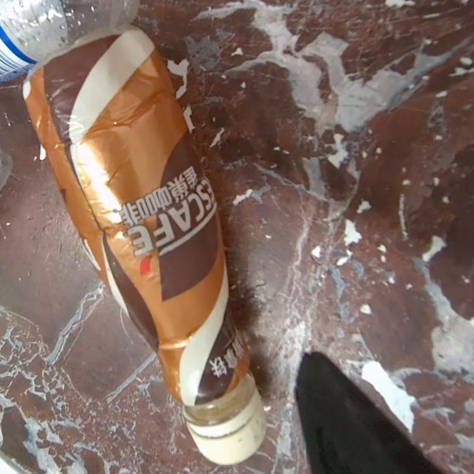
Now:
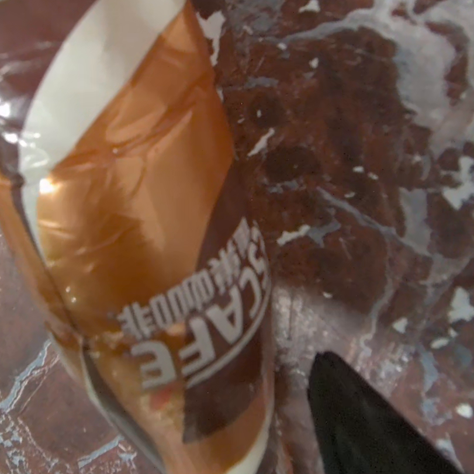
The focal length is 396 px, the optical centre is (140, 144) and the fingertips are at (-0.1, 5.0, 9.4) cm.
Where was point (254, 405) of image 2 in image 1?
[207, 282]
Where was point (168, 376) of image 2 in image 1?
[149, 247]
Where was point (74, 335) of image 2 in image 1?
[98, 230]
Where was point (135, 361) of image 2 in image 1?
[130, 238]
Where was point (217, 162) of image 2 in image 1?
[173, 132]
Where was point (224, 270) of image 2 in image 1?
[177, 189]
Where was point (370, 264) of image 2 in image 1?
[291, 211]
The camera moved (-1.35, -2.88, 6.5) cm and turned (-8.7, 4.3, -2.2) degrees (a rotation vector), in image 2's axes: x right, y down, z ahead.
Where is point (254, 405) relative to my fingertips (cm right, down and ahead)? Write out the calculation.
In image 1: (207, 282)
Lens distortion: small
Without the rotation = (207, 282) rotated by (8.7, -4.3, 2.2) degrees = (171, 218)
Parallax in y = 218 - 405 = -187 px
Pixels from centre = 218 - 144 = 74 px
Depth = (focal length × move down - pixels from centre × move ahead) / parallax = (396 × (-2.88) - 74 × 6.5) / (-187) = (-1140.48 - 481) / (-187) = -1621.48 / (-187) = 8.7 cm
Right of the camera ≈ 2.5 cm
Down from the camera ≈ 5.4 cm
Offset = (right, down, depth) - fingertips = (2.5, 5.4, 8.7) - (-0.1, 5.0, 9.4) = (2.6, 0.4, -0.7) cm
Between the fingers? maybe
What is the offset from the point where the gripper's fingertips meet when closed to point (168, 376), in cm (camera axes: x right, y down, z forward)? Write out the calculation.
In image 1: (149, 247)
Lens distortion: small
Without the rotation = (149, 247) rotated by (8.7, -4.3, 2.2) degrees = (117, 185)
Parallax in y = 185 - 376 = -191 px
Pixels from centre = 185 - 144 = 41 px
Depth = (focal length × move down - pixels from centre × move ahead) / parallax = (396 × (-2.88) - 41 × 6.5) / (-191) = (-1140.48 - 266.5) / (-191) = -1406.98 / (-191) = 7.4 cm
Right of the camera ≈ 0.5 cm
Down from the camera ≈ 4.1 cm
Offset = (right, down, depth) - fingertips = (0.5, 4.1, 7.4) - (-0.1, 5.0, 9.4) = (0.6, -0.9, -2.0) cm
Between the fingers? no
